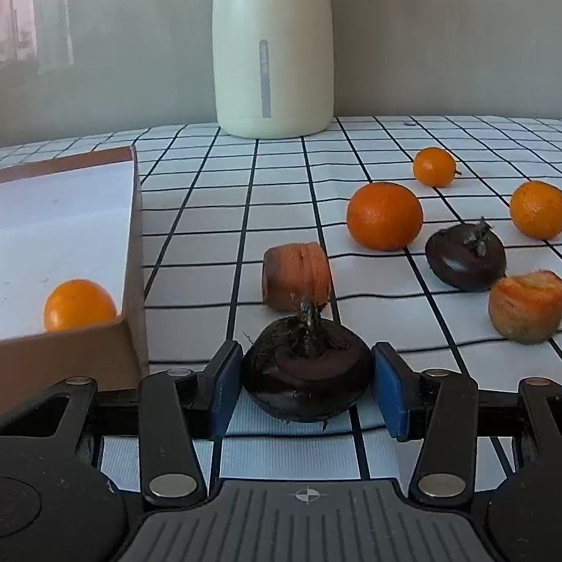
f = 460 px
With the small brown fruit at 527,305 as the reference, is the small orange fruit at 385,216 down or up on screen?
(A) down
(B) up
(B) up
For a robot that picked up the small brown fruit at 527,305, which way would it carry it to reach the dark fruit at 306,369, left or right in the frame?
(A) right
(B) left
(B) left
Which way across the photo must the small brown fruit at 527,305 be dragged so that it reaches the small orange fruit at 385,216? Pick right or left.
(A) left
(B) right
(A) left
